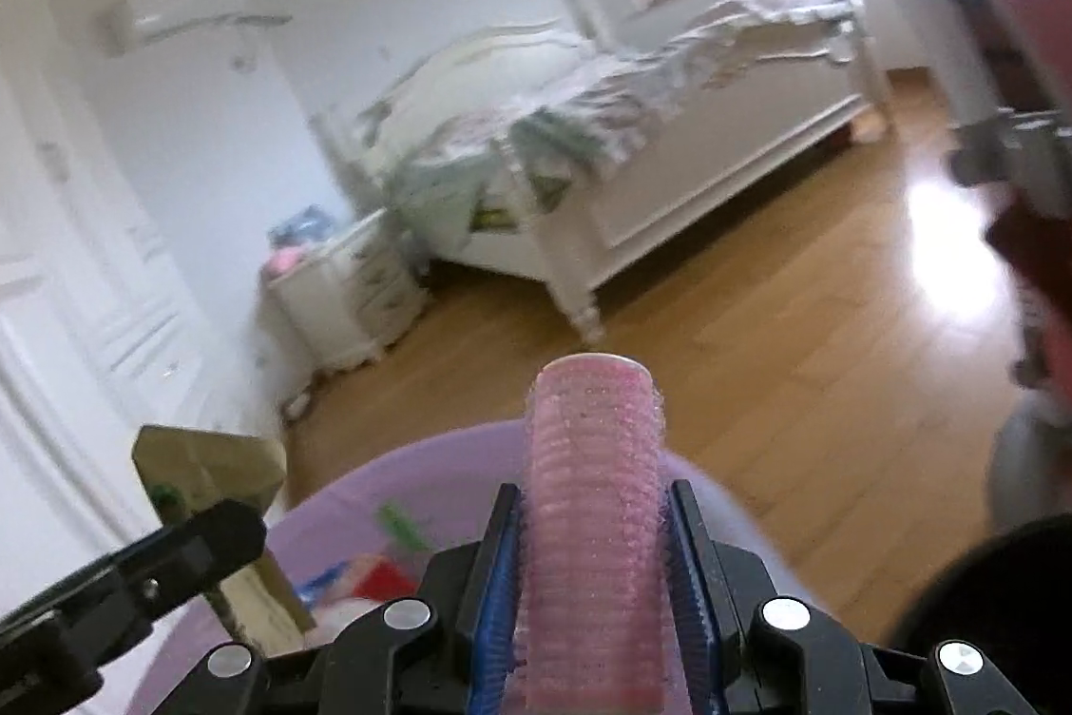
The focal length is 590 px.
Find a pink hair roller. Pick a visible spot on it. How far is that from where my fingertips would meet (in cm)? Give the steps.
Where the fingertips would meet: at (592, 527), depth ~ 12.9 cm
Pink hair roller: at (595, 539), depth ~ 11.3 cm
Ahead = object depth - fingertip depth = 11.3 - 12.9 = -1.6 cm
Right of the fingertips ~ 0.0 cm
Down from the fingertips ~ -0.2 cm
Distance = sqrt(ahead**2 + right**2 + down**2) = sqrt((-1.6)**2 + 0.0**2 + (-0.2)**2) = 1.6 cm
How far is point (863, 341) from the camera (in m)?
1.288
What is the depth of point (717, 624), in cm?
8.7
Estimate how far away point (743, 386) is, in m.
1.360
